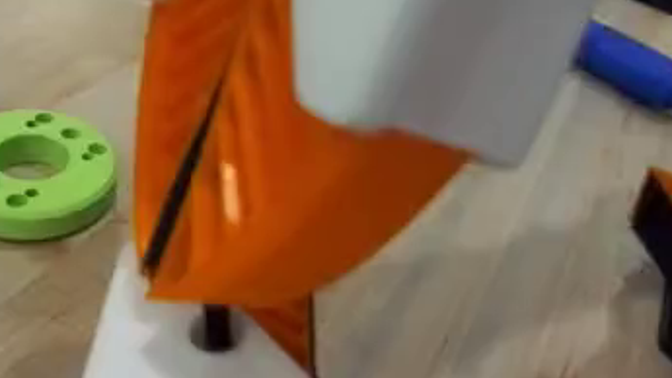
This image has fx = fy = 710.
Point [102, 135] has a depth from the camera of 0.427 m.
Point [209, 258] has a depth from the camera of 0.128 m.
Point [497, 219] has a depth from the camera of 0.472 m.
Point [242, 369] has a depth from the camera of 0.109 m.
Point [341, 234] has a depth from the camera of 0.117 m.
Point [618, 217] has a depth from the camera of 0.510 m.
